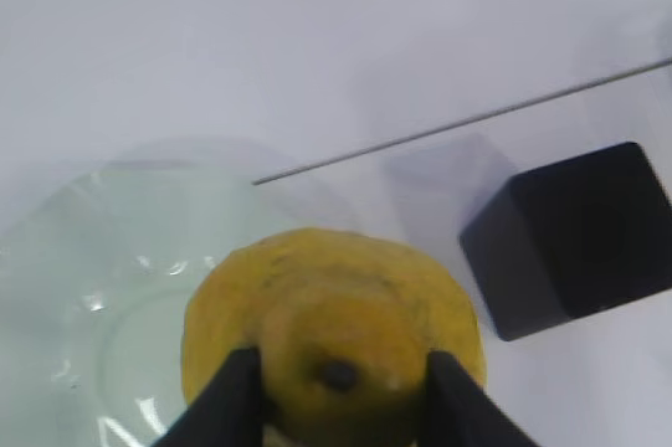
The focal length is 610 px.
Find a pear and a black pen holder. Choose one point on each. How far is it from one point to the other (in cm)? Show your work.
Pear: at (329, 343), depth ~ 10.4 cm
Black pen holder: at (584, 237), depth ~ 29.8 cm
Gap across the image ~ 12.5 cm
Depth gap = 29.8 - 10.4 = 19.4 cm
Distance = sqrt(gap across the image**2 + depth gap**2) = sqrt(12.5**2 + 19.4**2) = 23.1 cm
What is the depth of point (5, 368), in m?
0.332
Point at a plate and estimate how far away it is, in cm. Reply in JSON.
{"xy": [32, 343], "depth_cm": 34.7}
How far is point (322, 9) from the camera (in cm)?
44.5
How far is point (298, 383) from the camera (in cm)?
10.3
